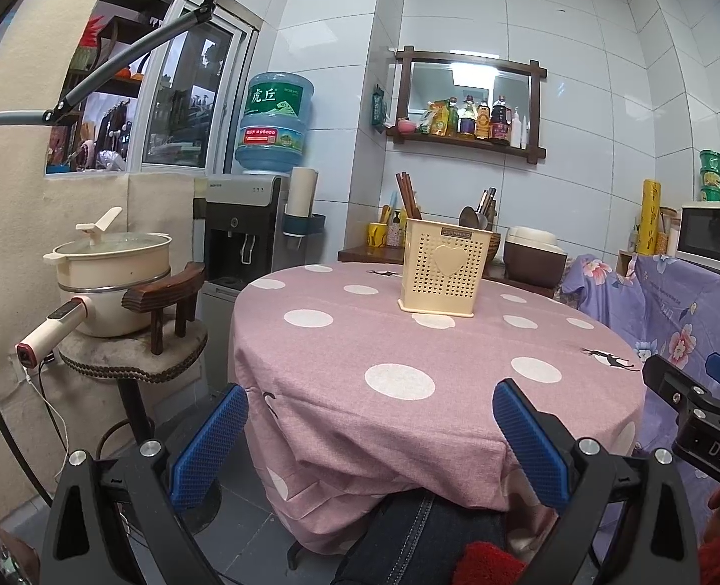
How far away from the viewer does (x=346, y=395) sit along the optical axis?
262 millimetres

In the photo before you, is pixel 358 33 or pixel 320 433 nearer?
pixel 320 433

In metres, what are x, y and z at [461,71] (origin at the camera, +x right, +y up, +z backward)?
(0.505, 1.129, -1.198)

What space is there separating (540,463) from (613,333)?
0.662 metres

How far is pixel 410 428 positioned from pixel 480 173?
54.38 inches

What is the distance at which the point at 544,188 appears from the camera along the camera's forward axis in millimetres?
1210

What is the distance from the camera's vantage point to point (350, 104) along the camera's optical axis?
104.5 cm

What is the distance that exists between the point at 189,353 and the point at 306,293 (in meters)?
0.265

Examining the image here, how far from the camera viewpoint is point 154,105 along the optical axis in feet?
2.381

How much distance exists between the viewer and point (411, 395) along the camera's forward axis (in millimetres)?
270

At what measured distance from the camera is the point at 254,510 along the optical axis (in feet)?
2.405

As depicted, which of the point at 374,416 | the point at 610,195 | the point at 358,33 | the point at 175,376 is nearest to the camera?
the point at 374,416

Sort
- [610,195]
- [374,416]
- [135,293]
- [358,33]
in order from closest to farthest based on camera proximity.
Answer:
[374,416] → [135,293] → [358,33] → [610,195]

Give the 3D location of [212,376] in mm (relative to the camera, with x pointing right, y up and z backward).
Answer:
(-644, -360, -1188)

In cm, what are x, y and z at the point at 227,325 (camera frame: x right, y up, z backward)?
(-50.7, -12.5, -109.0)

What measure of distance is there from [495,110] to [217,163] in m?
1.240

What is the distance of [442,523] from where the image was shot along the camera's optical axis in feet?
0.687

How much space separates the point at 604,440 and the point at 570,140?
1493 mm

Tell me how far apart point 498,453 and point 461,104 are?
1.496 metres

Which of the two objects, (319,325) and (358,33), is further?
(358,33)

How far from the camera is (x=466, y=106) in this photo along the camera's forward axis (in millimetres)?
1191

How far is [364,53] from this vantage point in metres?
0.971

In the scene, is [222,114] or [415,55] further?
[415,55]
